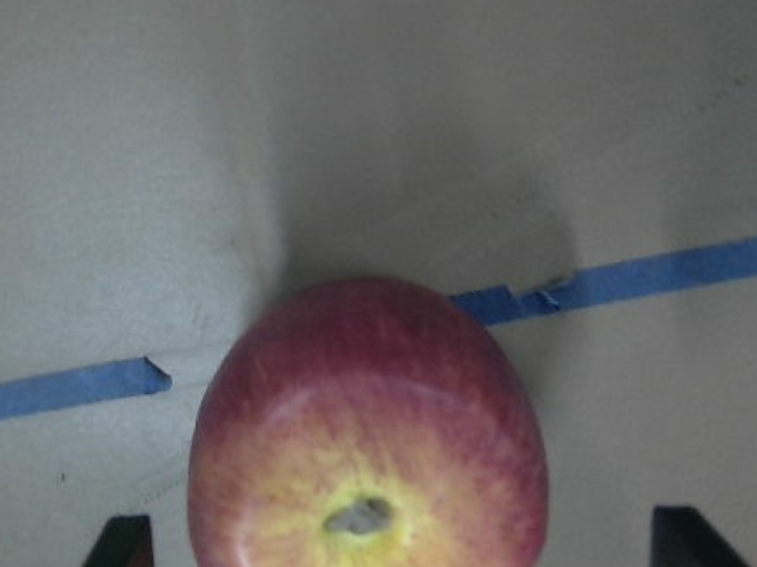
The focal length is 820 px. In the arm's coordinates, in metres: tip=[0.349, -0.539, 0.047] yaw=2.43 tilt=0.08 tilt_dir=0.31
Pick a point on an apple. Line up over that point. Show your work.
Apple: at (370, 471)
Spot straight below the gripper: (396, 529)
Error right in the image ≈ -0.005 m
Error up in the image ≈ 0.020 m
Image right, in the arm's axes = (cos(yaw), sin(yaw)) = (cos(2.43), sin(2.43)) = (-0.757, 0.653)
Image up, in the arm's axes = (-sin(yaw), cos(yaw)) = (-0.653, -0.757)
Move = error right × image right + error up × image up = -0.005 × (-0.757, 0.653) + 0.020 × (-0.653, -0.757) = (-0.009, -0.018) m
Goal = tip + move = (0.349, -0.539) + (-0.009, -0.018) = (0.340, -0.557) m
Distance to move = √((-0.009)² + (-0.018)²) = 0.02012 m
Lined up before moving (within 0.02 m)? 0.02012 ≥ 0.02, so no
